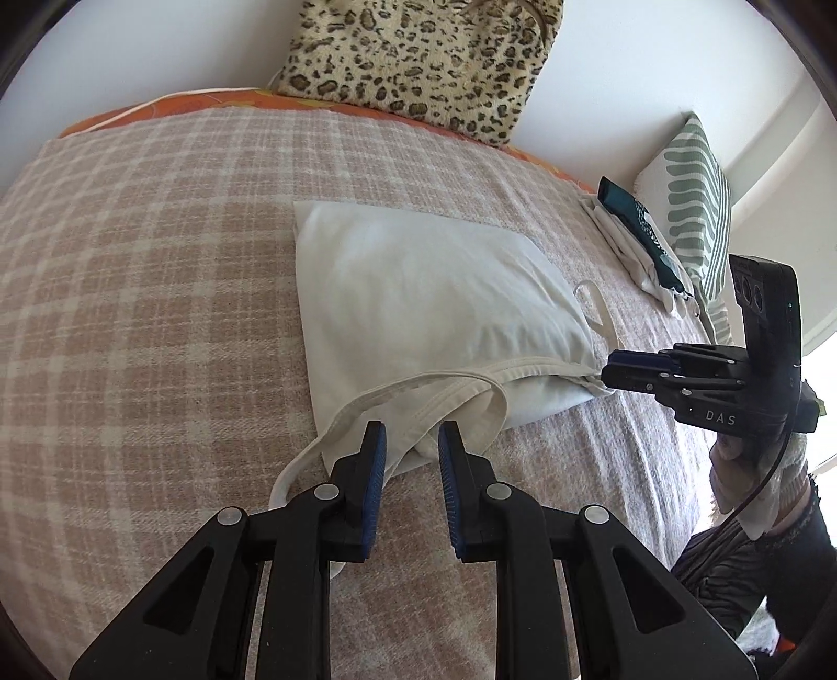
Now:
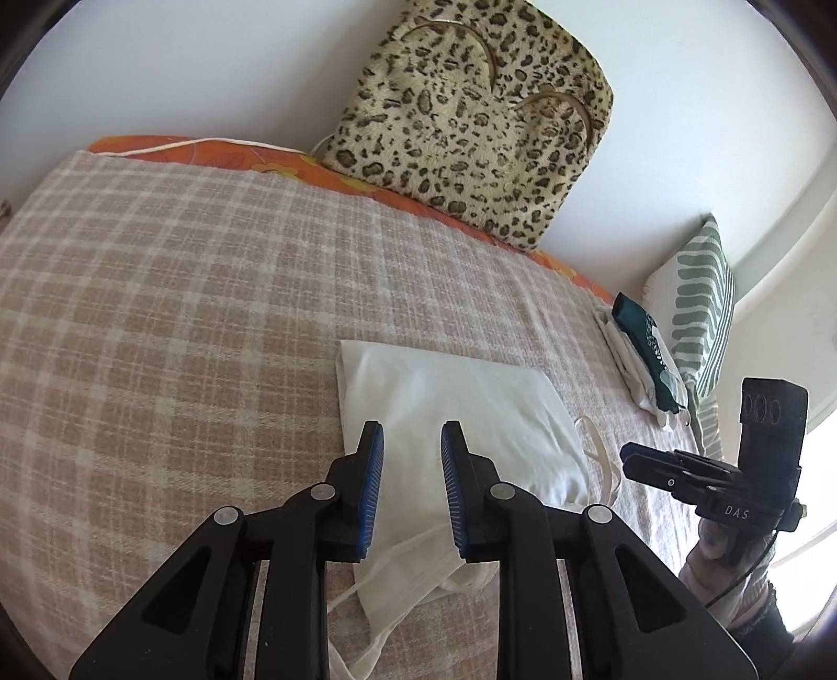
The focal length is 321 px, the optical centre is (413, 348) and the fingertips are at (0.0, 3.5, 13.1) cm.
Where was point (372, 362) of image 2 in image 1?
[324, 213]
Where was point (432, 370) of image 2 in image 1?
[393, 221]
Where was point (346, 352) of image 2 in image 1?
[298, 210]
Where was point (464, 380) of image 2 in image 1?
[430, 230]
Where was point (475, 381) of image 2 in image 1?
[444, 231]
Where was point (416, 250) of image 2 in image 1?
[376, 142]
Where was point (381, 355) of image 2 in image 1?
[333, 209]
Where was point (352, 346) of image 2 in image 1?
[304, 204]
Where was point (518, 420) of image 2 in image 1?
[498, 267]
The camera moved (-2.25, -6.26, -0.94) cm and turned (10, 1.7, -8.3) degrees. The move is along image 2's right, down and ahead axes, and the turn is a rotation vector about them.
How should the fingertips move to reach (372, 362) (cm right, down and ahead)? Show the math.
In image 1: (324, 213)
Lens distortion: too large to triangulate
Depth by eye ≈ 20.4 cm
Right of the camera = (x - centre x) * depth / focal length = (372 - 413) * 20.4 / 321 = -2.6 cm
Down from the camera = (y - centre y) * depth / focal length = (362 - 348) * 20.4 / 321 = 0.9 cm
From the fingertips = (right, down, depth) - fingertips = (-2.6, 0.9, 20.4) - (0.0, 3.5, 13.1) = (-2.6, -2.6, 7.3) cm
Is that point where the fingertips would close? no
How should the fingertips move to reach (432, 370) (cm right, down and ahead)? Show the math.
In image 1: (393, 221)
Lens distortion: small
Without the rotation = (393, 221) rotated by (-10, -1.7, 8.3) degrees = (398, 280)
Shift in y = 280 - 370 = -90 px
Pixels from centre = 280 - 348 = -68 px
Depth = (focal length * move down - pixels from centre * move ahead) / shift = (321 * (-6.26) - (-68) * (-0.94)) / (-90) = (-2009.46 - 63.92) / (-90) = -2073.38 / (-90) = 23.0 cm
Right of the camera = (x - centre x) * depth / focal length = (432 - 413) * 23.0 / 321 = 1.4 cm
Down from the camera = (y - centre y) * depth / focal length = (370 - 348) * 23.0 / 321 = 1.6 cm
From the fingertips = (right, down, depth) - fingertips = (1.4, 1.6, 23.0) - (0.0, 3.5, 13.1) = (1.4, -1.9, 9.9) cm
Is that point where the fingertips would close? no
